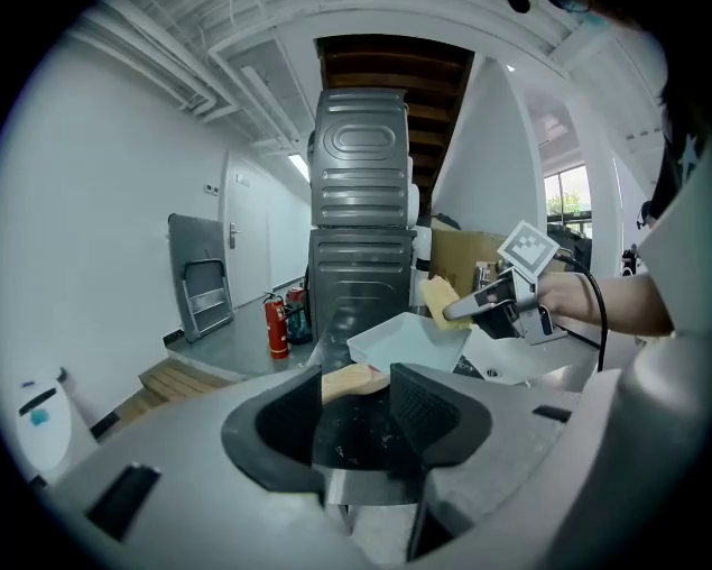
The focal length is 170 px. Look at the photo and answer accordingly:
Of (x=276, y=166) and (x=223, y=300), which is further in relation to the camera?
(x=276, y=166)

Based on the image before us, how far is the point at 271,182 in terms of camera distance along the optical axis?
8.683 ft

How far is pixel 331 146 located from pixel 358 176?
222mm

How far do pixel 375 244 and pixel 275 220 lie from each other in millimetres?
2872

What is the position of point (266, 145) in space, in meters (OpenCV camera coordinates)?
(-1.304, -2.026, 1.866)

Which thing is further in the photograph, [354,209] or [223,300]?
[223,300]

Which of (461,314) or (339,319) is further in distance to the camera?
(339,319)

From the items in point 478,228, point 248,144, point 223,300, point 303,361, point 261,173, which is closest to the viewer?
point 303,361

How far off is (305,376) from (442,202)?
2567mm

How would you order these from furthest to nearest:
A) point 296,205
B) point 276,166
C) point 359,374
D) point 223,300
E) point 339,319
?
1. point 296,205
2. point 276,166
3. point 223,300
4. point 339,319
5. point 359,374

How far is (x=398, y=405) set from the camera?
8.4cm

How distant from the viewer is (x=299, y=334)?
1.402 metres

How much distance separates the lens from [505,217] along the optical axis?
0.942 meters

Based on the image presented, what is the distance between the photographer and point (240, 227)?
202.6 cm

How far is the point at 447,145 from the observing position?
138.6cm

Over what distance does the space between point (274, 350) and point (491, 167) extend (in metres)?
2.226

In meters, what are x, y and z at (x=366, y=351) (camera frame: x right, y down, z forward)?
(0.019, 0.123, 0.300)

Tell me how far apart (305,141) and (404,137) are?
84.20 inches

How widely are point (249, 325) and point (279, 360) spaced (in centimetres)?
75.0

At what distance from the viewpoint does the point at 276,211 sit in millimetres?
2921

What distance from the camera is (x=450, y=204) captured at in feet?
5.923

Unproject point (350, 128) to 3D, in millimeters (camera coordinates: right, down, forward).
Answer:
(-30, -795, 675)

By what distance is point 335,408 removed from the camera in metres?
0.176
